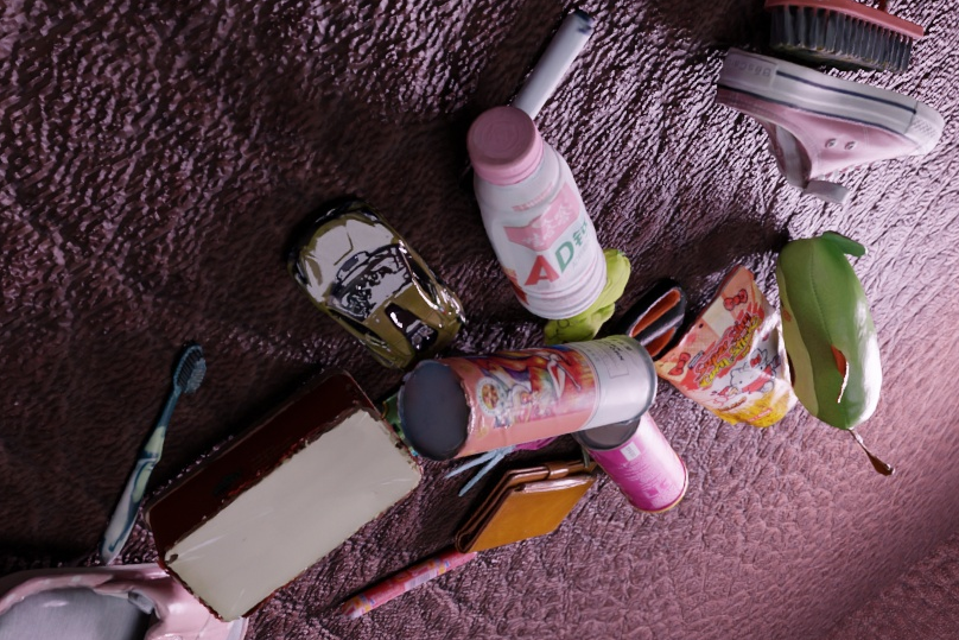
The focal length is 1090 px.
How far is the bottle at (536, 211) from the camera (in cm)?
67.9
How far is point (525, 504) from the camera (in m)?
1.025
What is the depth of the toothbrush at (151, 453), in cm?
68.0
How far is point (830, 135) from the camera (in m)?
0.770
